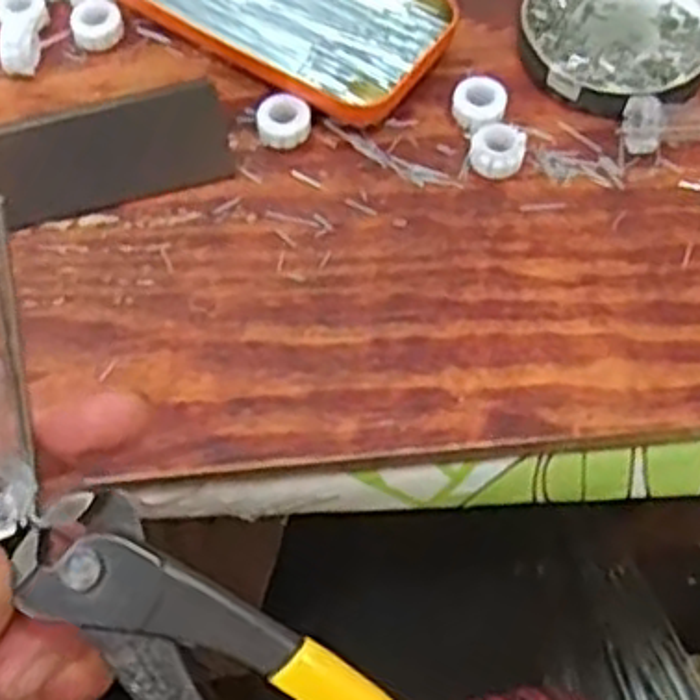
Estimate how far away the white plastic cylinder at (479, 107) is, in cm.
45.1
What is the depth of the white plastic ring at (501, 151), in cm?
44.1
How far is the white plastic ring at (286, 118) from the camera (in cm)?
45.2
